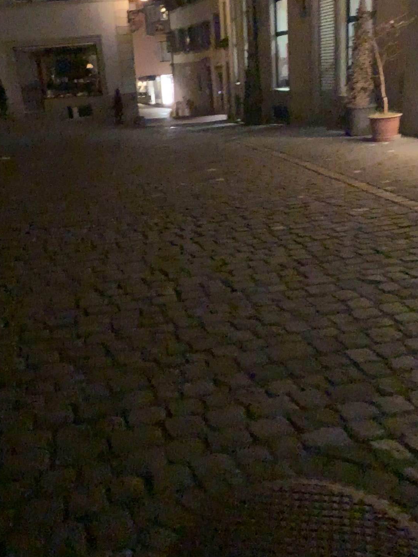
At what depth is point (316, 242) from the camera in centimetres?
434

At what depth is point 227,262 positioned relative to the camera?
4.04 meters

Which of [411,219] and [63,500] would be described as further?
[411,219]

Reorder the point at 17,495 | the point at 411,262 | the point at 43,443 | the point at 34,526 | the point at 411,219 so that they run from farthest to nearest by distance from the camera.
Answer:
1. the point at 411,219
2. the point at 411,262
3. the point at 43,443
4. the point at 17,495
5. the point at 34,526

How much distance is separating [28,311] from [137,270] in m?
0.83

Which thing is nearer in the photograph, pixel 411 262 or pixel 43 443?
pixel 43 443

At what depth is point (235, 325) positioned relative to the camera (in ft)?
10.1

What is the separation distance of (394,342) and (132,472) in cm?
138

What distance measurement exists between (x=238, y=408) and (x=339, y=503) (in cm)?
60

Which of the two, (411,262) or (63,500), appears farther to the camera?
(411,262)

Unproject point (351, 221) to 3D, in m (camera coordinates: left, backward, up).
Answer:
(-1.12, -4.80, 0.45)

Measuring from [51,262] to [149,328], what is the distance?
1.42m

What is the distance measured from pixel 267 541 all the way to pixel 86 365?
130 cm

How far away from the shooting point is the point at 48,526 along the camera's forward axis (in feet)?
5.93

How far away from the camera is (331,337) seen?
9.44 feet

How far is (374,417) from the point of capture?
7.32ft

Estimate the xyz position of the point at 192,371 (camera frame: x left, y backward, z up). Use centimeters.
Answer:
(7, -263, -40)

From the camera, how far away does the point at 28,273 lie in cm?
401

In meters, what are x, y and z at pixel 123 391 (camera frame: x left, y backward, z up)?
(0.35, -2.51, -0.46)

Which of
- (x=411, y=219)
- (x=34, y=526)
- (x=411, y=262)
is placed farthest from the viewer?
(x=411, y=219)

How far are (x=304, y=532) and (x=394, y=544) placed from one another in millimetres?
238

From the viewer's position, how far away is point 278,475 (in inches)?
76.9

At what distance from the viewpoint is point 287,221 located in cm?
494
